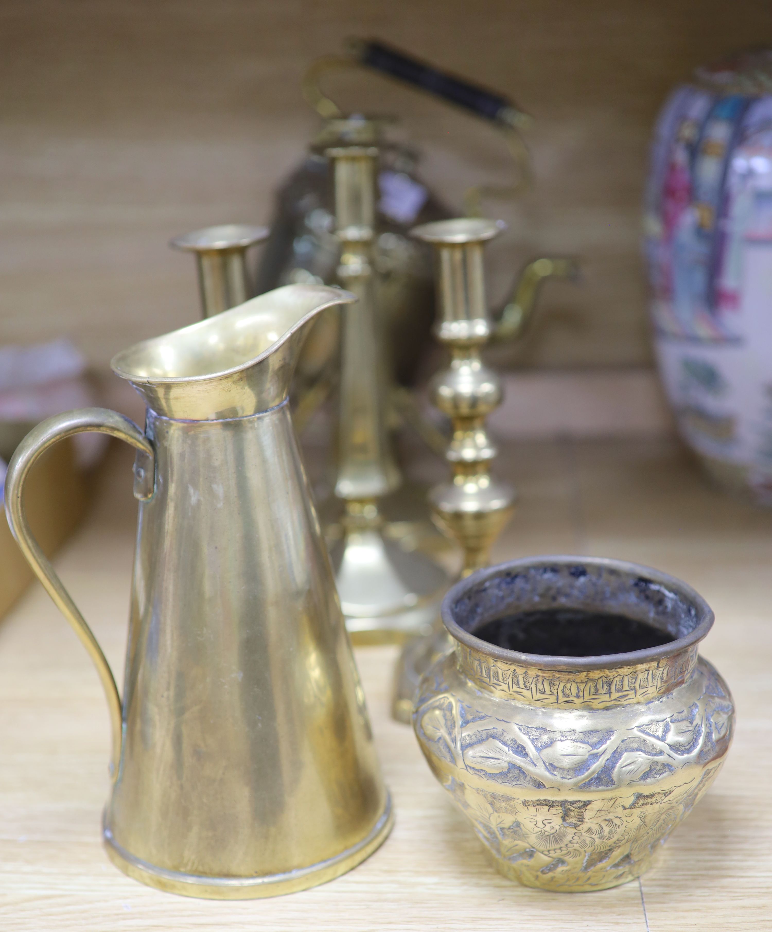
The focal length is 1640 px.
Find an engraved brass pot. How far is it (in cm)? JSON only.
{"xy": [575, 724], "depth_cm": 62.6}
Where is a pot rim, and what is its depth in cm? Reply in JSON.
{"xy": [578, 661], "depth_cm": 61.8}
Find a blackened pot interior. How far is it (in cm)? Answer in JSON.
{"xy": [580, 595], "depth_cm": 71.5}
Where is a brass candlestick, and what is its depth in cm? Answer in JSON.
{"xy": [363, 430], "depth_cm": 91.9}
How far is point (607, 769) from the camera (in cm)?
62.0
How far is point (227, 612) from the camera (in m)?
0.66
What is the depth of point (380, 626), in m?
0.89
